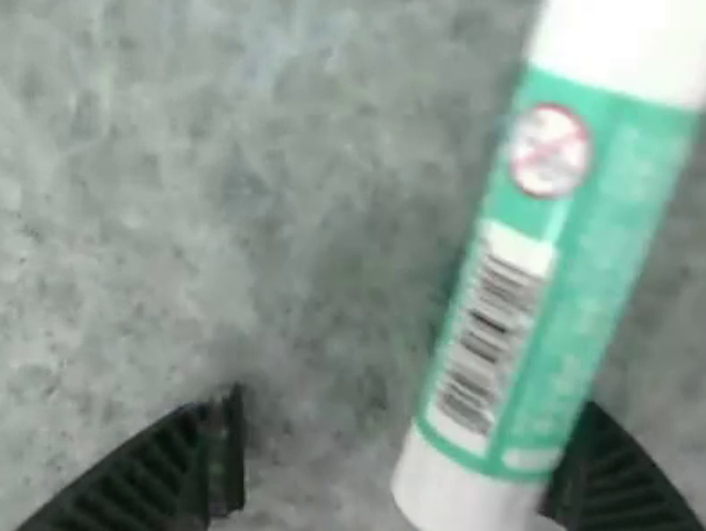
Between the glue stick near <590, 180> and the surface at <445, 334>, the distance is 0.03 m.
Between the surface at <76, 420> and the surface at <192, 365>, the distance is 0.02 m.
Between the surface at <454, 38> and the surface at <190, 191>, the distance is 0.04 m.
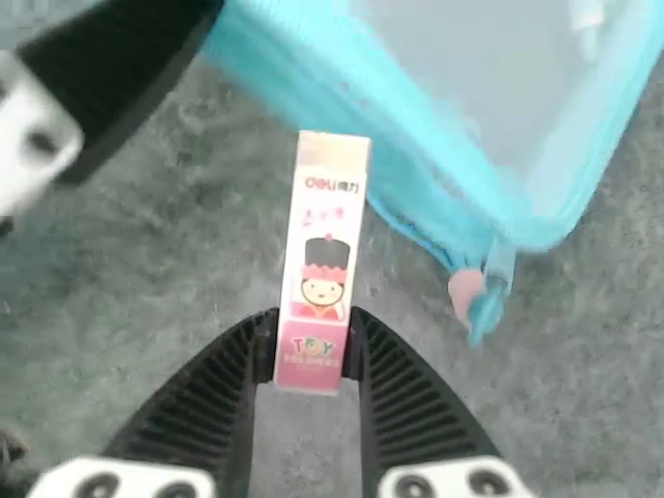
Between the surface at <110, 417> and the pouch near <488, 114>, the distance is 0.22 m.
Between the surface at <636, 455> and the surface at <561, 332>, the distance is 0.09 m.
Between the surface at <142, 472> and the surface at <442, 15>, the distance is 0.19 m.
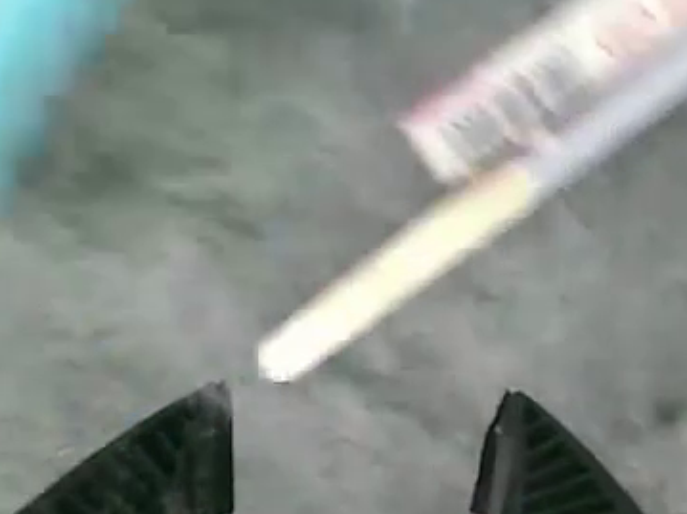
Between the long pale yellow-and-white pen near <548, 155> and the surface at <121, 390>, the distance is 0.11 m.
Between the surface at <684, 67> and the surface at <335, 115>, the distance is 0.07 m.
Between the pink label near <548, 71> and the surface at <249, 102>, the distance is 0.06 m.
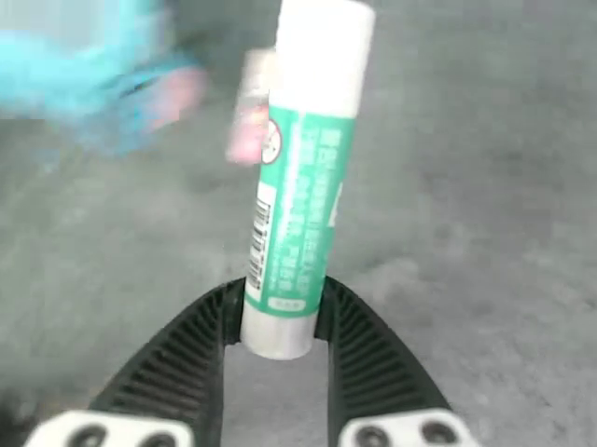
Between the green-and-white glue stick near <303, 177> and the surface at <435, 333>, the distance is 0.22 m.
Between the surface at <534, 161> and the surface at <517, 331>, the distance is 0.11 m.
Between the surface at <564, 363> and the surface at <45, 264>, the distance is 0.34 m.
